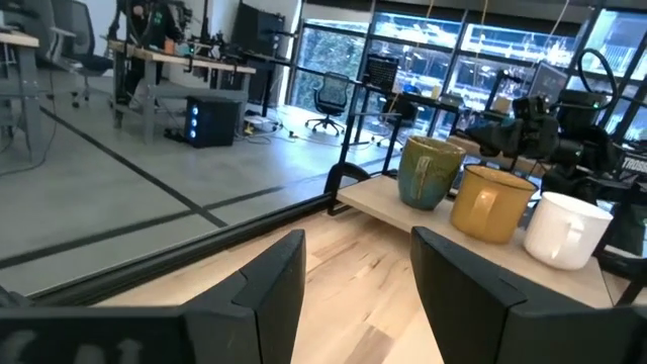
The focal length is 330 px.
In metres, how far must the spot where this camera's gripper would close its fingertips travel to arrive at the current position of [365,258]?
0.369

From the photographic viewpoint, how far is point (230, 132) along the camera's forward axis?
339.2 centimetres

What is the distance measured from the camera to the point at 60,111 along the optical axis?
3300 mm

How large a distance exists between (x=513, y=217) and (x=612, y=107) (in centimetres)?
33.2

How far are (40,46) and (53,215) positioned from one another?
2781mm

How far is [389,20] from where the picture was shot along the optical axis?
169.08 inches

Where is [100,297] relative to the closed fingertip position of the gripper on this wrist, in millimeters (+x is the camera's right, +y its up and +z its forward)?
(-214, -82, 183)

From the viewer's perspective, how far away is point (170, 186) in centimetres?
234.5

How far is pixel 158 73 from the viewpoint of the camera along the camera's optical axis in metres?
3.062

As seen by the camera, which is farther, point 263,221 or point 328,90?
point 328,90

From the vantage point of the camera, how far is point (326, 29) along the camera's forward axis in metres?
4.754

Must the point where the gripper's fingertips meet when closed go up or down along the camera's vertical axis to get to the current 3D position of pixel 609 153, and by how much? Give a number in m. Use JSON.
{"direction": "up", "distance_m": 0.077}

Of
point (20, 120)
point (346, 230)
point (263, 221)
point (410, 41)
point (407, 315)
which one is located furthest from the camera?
point (410, 41)

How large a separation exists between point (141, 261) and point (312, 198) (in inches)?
11.84

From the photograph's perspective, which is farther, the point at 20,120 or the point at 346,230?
the point at 20,120

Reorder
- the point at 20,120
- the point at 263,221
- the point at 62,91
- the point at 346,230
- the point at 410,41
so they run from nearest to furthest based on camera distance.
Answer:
1. the point at 263,221
2. the point at 346,230
3. the point at 20,120
4. the point at 62,91
5. the point at 410,41

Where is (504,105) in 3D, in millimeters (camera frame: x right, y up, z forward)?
(1719, 772, 3144)

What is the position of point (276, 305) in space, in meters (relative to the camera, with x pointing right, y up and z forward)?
(-0.011, -0.026, 0.069)

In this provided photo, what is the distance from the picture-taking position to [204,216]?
80.96 inches

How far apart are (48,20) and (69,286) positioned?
439.6 cm

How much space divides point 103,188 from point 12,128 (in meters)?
1.036

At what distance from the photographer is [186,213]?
203.6 centimetres

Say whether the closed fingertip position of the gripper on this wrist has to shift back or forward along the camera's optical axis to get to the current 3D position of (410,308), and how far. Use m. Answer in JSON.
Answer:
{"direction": "forward", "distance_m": 0.271}

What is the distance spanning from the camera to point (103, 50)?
3.593m

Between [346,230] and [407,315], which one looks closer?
[407,315]

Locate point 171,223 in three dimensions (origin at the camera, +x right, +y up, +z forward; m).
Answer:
(-0.908, -0.224, 1.904)

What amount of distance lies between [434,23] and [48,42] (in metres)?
4.322
